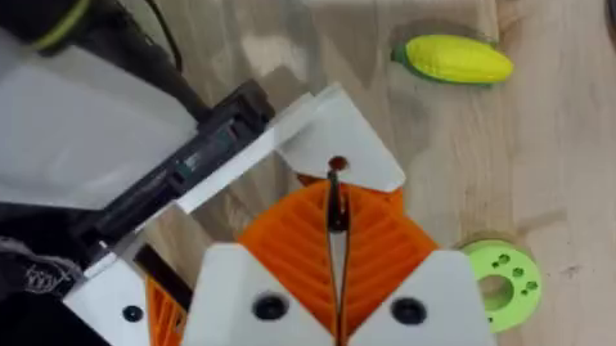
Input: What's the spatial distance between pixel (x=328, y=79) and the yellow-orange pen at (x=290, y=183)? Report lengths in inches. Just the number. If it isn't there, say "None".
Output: None
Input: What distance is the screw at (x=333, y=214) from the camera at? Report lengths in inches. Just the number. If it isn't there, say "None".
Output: 6.9
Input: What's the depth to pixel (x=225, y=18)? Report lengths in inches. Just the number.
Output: 14.1
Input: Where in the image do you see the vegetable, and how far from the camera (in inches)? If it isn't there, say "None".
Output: (x=458, y=58), 13.1 in
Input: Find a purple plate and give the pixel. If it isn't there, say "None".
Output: None
